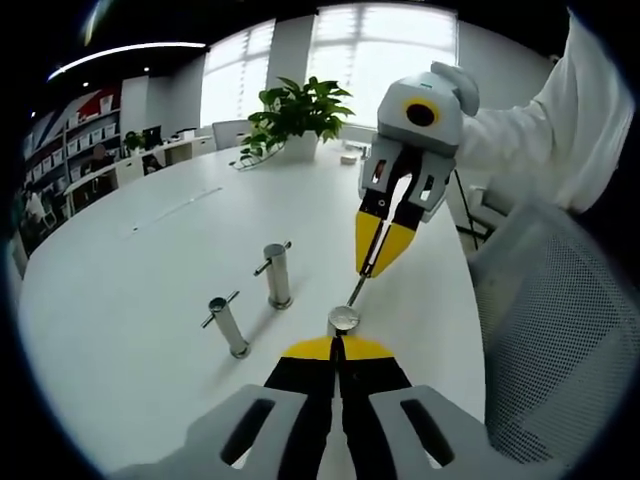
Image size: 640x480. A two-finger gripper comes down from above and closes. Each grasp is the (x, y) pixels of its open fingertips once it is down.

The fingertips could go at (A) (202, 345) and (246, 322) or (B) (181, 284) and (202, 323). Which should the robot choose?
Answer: A

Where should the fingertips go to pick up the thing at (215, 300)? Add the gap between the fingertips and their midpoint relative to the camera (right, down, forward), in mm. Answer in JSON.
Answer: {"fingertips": [[201, 324], [257, 339]], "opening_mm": 50, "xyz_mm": [-80, 66, 135]}

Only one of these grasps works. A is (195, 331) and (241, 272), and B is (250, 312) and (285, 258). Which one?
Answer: B

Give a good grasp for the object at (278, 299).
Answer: [[244, 272], [309, 287]]

